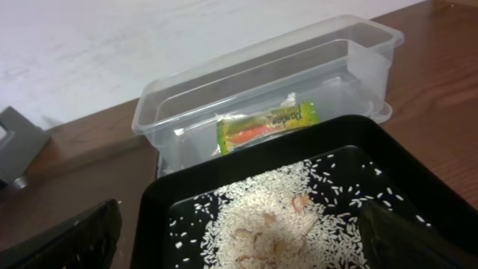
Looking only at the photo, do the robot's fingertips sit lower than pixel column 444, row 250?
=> no
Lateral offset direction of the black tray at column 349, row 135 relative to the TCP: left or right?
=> right
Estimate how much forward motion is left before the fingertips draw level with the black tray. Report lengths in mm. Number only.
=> 196
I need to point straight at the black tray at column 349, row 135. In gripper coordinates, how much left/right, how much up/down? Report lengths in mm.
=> 135 right, then 53 down
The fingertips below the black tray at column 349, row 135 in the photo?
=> yes
